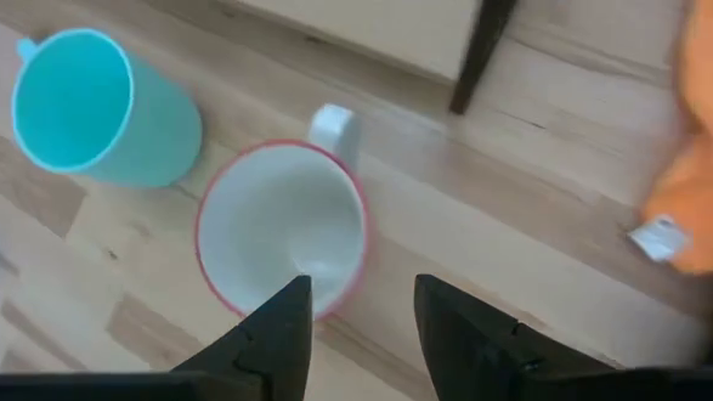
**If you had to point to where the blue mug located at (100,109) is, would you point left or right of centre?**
left

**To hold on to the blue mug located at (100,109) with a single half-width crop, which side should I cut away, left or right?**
right

